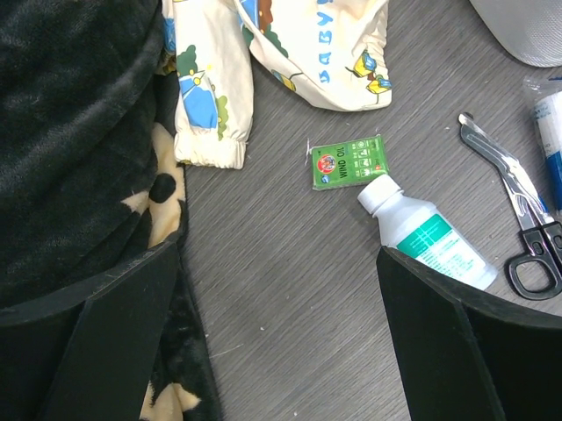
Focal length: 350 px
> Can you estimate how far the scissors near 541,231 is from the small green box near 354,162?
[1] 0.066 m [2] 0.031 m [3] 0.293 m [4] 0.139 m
[4]
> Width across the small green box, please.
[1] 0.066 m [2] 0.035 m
[2]
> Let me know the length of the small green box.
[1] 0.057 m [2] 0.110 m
[1]
